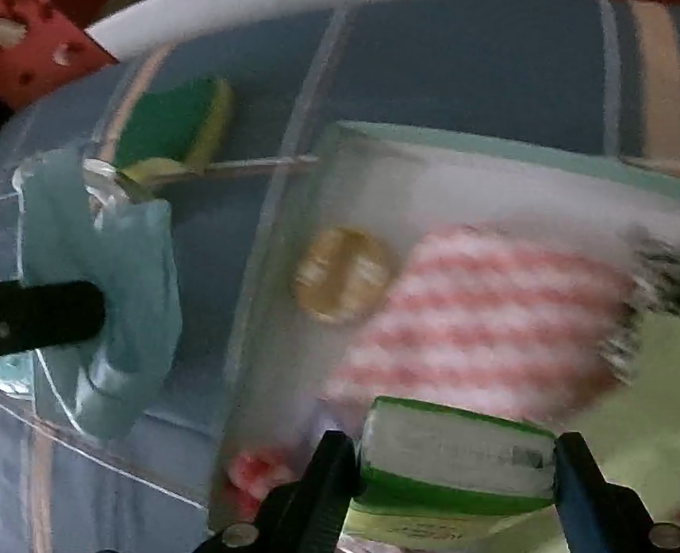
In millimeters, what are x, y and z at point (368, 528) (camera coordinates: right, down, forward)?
(6, 75, 132)

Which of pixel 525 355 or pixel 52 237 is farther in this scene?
pixel 525 355

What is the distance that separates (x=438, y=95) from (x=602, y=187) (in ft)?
0.402

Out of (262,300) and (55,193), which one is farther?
(262,300)

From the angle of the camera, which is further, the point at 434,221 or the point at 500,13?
the point at 500,13

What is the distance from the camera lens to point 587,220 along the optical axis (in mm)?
222

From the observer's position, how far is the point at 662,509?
5.54 inches

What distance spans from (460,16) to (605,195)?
0.179 m

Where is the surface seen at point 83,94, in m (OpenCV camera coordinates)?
(-0.302, -0.206, 0.478)

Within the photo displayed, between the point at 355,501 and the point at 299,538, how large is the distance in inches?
1.44

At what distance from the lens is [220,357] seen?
28.9 cm

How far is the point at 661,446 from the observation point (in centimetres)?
14.7

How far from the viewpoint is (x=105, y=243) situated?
0.156m

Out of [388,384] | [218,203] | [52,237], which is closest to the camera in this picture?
[52,237]

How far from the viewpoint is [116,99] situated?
1.439ft

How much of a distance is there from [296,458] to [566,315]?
140mm

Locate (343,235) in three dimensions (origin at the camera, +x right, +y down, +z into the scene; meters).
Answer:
(0.002, -0.021, 0.255)

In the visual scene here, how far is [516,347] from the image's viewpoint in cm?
18.6

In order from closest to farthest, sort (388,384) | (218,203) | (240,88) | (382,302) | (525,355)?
(525,355) < (388,384) < (382,302) < (218,203) < (240,88)

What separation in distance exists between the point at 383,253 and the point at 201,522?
192mm

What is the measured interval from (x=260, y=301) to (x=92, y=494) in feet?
0.694

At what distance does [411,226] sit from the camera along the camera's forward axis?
0.259 m

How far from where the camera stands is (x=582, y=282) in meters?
0.183
